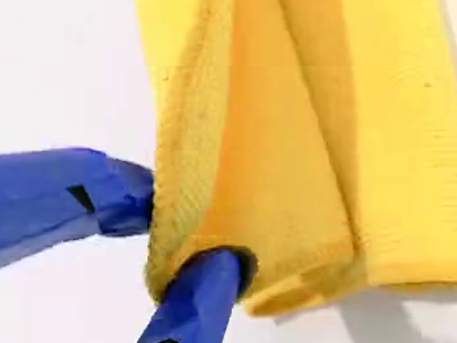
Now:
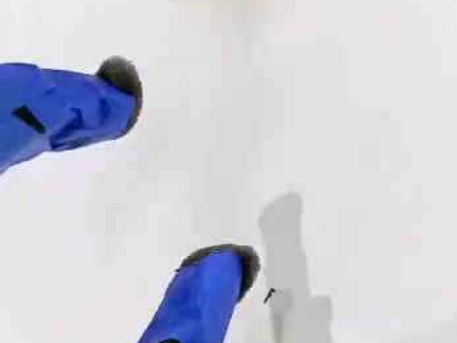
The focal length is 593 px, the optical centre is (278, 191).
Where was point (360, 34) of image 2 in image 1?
out of view
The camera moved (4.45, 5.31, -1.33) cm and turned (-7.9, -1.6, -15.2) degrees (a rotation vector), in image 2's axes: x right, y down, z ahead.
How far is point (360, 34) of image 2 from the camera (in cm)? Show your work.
Same point in image 1: out of view, so can't triangulate
Depth by eye ≈ 18.3 cm
